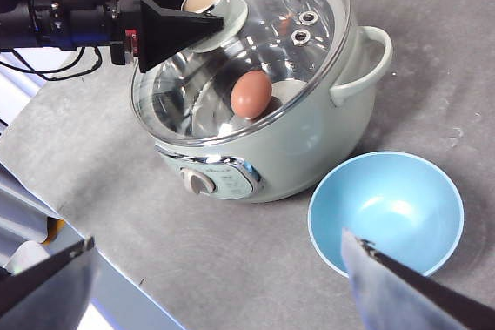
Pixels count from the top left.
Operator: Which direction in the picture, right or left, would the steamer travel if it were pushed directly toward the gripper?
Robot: left
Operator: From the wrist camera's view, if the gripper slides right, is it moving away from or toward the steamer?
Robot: toward
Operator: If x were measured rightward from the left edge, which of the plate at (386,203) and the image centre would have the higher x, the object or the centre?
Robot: the object
